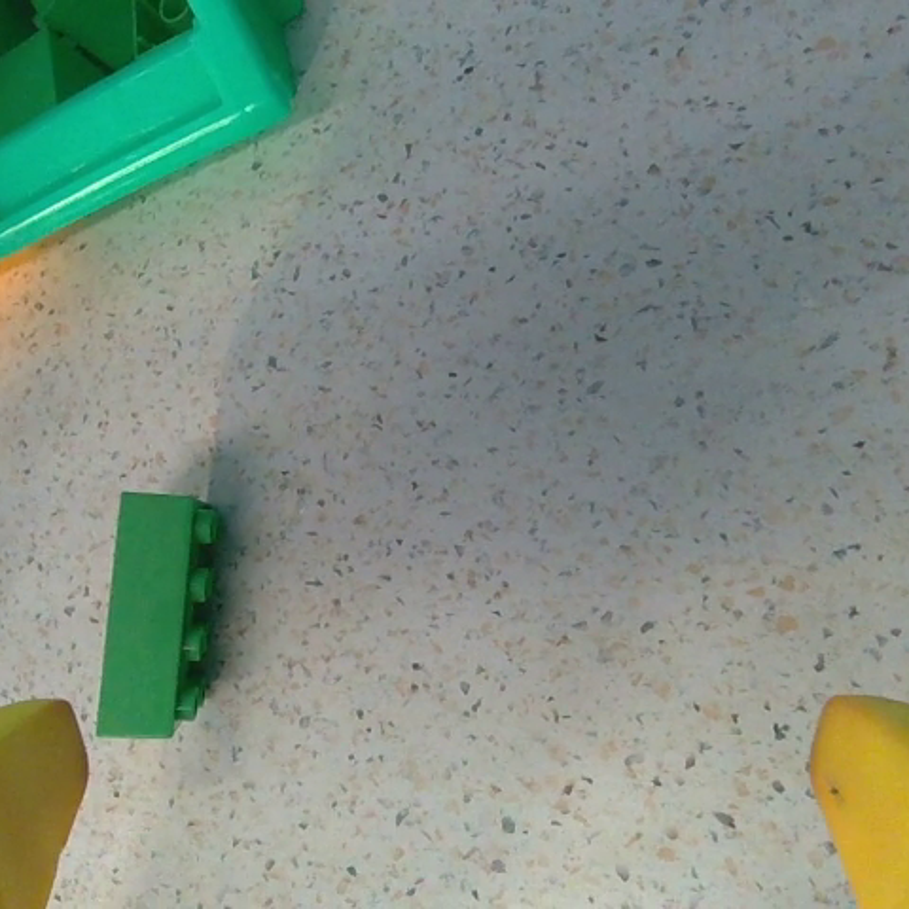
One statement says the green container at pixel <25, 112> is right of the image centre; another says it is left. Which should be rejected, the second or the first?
The first

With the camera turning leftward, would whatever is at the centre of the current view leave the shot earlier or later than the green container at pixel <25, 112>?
Earlier

